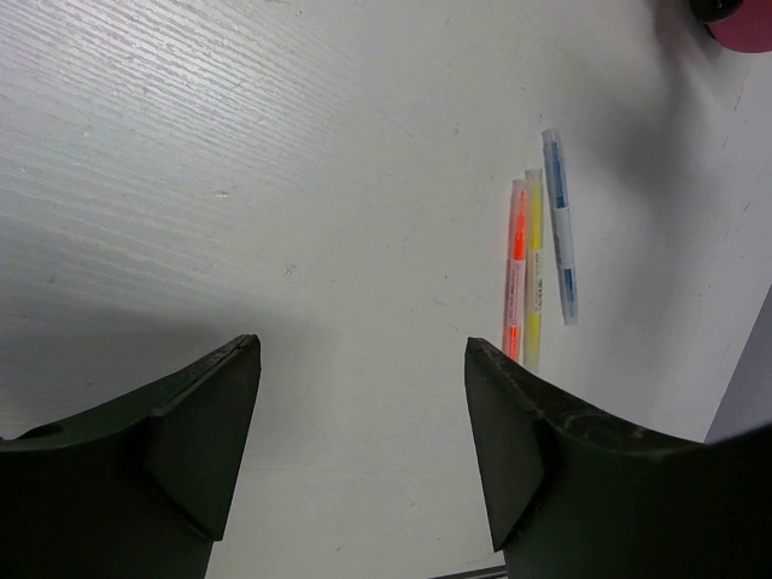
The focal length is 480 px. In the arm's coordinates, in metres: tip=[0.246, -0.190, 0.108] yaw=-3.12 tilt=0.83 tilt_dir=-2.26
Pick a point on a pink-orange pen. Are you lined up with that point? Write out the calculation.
Pink-orange pen: at (515, 272)
Going straight down, the gripper lands at: (249, 282)
Error right in the picture ≈ 0.183 m
Error up in the picture ≈ -0.020 m (measured in the arm's xy plane; from this camera angle, the point appears above the landing spot)
Picture right, in the arm's axes = (cos(yaw), sin(yaw)) = (cos(-3.12), sin(-3.12)) = (-1.000, -0.022)
Picture up, in the arm's axes = (-sin(yaw), cos(yaw)) = (0.022, -1.000)
Move = error right × picture right + error up × picture up = 0.183 × (-1.000, -0.022) + (-0.020) × (0.022, -1.000) = (-0.183, 0.016) m
New position = tip + move = (0.246, -0.190) + (-0.183, 0.016) = (0.063, -0.174) m
Length of the move = √((-0.183)² + 0.016²) = 0.184 m
Lined up (within 0.02 m)? 0.184 ≥ 0.02, so no
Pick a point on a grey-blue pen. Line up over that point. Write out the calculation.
Grey-blue pen: at (553, 150)
Going straight down, the gripper lands at: (249, 282)
Error right in the picture ≈ 0.206 m
Error up in the picture ≈ 0.061 m
Picture right, in the arm's axes = (cos(yaw), sin(yaw)) = (cos(-3.12), sin(-3.12)) = (-1.000, -0.022)
Picture up, in the arm's axes = (-sin(yaw), cos(yaw)) = (0.022, -1.000)
Move = error right × picture right + error up × picture up = 0.206 × (-1.000, -0.022) + 0.061 × (0.022, -1.000) = (-0.205, -0.066) m
New position = tip + move = (0.246, -0.190) + (-0.205, -0.066) = (0.041, -0.256) m
Length of the move = √((-0.205)² + (-0.066)²) = 0.215 m
Lined up before the move (within 0.02 m)? 0.215 ≥ 0.02, so no
